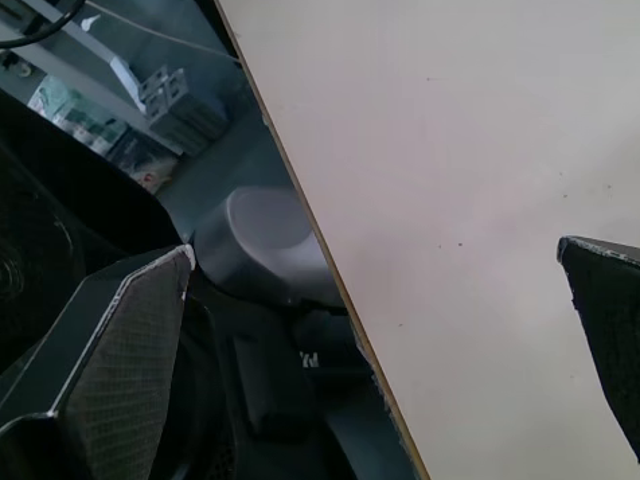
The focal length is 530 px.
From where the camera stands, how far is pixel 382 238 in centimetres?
19.0

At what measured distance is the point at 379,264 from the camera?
0.610ft

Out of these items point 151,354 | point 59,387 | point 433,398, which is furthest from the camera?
point 433,398

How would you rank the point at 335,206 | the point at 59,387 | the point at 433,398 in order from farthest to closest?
the point at 335,206 > the point at 433,398 > the point at 59,387

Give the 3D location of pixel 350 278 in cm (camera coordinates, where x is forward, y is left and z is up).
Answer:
(19.1, -1.1, -1.4)

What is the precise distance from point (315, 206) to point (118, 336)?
0.146 meters

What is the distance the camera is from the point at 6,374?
0.211 ft

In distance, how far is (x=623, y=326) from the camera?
0.266ft

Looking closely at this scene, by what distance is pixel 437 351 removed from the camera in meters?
0.158

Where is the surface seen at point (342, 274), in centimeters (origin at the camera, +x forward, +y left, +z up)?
(19.3, -0.8, -1.3)

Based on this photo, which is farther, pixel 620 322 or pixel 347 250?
pixel 347 250

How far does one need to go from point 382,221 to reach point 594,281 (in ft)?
0.351

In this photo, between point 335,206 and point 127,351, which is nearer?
point 127,351

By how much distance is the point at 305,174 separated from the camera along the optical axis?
22.5 centimetres

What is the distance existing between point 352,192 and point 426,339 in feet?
0.225

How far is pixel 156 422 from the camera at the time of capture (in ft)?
0.284

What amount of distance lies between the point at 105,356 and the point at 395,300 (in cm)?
11.9

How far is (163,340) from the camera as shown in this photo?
0.091 metres

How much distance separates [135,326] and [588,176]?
5.55 inches

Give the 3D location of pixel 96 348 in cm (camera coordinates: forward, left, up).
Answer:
(6.8, 2.8, -1.4)

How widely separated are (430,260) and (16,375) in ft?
0.433

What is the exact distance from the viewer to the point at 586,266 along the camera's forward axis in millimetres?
93

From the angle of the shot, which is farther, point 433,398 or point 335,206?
point 335,206
